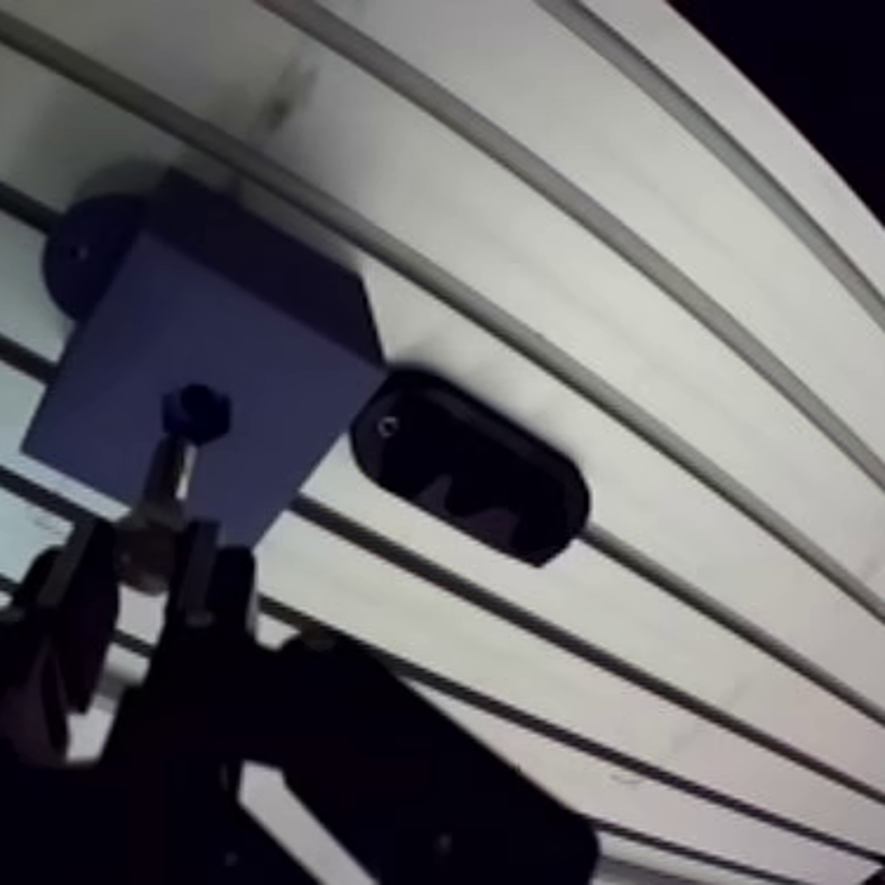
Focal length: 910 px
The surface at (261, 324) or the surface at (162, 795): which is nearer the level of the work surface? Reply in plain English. The one that's lower is the surface at (261, 324).
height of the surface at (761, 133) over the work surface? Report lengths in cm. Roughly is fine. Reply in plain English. Relative to the work surface, the height of the surface at (761, 133) is 0 centimetres.
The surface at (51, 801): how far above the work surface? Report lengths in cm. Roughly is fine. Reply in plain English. Relative to the work surface, the height of the surface at (51, 801) is 22 centimetres.
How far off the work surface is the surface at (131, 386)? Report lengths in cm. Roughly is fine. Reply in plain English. Measured up from the work surface, the surface at (131, 386) is at 7 centimetres.
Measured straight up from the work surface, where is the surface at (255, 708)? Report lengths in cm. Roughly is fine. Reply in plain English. The surface at (255, 708) is 20 centimetres above the work surface.
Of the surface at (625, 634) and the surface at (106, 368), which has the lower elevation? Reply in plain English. The one that's lower is the surface at (625, 634).
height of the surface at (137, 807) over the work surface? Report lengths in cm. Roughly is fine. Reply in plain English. The surface at (137, 807) is 23 centimetres above the work surface.
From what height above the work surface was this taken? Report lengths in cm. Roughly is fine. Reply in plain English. The camera is 28 centimetres above the work surface.
